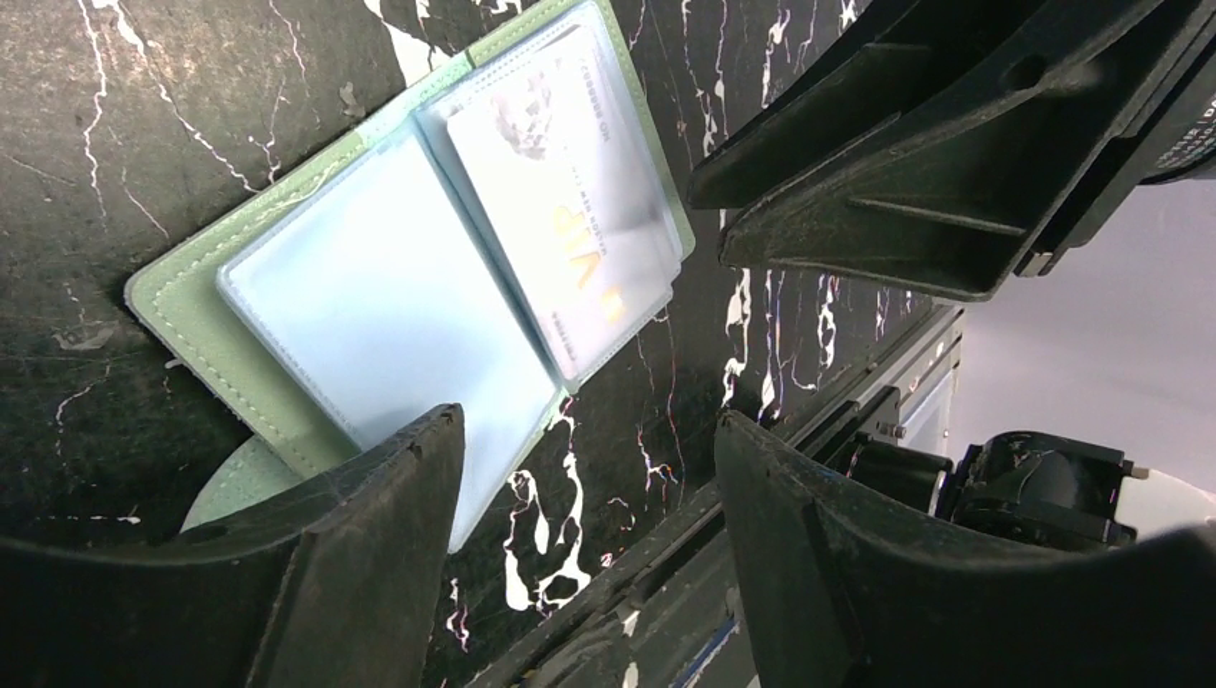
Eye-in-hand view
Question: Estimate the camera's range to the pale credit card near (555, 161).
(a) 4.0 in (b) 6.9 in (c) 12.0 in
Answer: (b) 6.9 in

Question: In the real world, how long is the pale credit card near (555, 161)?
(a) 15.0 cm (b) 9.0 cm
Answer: (b) 9.0 cm

